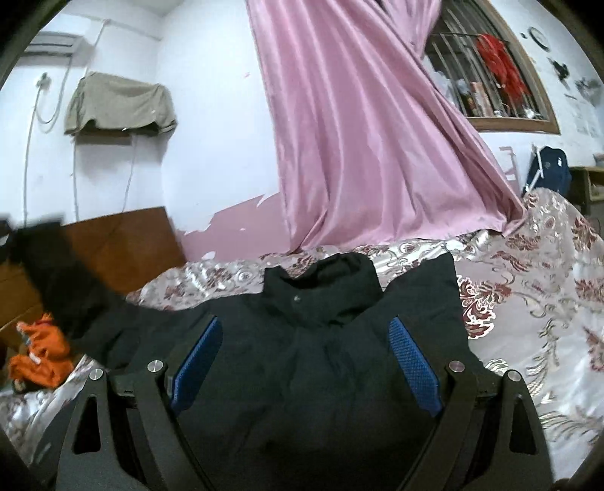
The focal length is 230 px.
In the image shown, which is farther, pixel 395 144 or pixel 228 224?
pixel 228 224

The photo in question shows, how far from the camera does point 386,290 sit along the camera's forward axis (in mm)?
356

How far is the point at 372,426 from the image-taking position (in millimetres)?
150

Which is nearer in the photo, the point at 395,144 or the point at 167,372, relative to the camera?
the point at 167,372

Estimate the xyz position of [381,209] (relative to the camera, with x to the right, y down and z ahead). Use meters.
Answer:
(0.365, -0.217, 1.031)

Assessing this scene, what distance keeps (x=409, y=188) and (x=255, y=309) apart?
816 mm

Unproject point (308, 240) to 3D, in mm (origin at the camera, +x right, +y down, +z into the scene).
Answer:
(24, -74, 1111)

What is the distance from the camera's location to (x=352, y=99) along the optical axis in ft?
2.895

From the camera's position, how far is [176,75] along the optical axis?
1.182m

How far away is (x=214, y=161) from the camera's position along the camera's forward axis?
4.074ft

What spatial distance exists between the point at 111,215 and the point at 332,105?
126.8cm

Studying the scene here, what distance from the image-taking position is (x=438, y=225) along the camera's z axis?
87.0 centimetres

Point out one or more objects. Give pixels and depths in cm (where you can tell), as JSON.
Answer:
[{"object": "flowered satin bedcover", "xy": [529, 302]}, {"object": "orange garment", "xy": [42, 359]}, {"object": "large black jacket", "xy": [302, 382], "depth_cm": 21.6}, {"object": "pink curtain", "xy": [359, 132], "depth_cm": 92.4}, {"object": "brown headboard", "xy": [125, 242], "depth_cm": 100.7}]

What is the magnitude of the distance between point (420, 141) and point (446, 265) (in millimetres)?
760

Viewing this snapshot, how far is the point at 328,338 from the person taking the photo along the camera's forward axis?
0.999 feet

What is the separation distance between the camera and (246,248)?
4.298 feet

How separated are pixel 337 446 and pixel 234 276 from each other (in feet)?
2.840
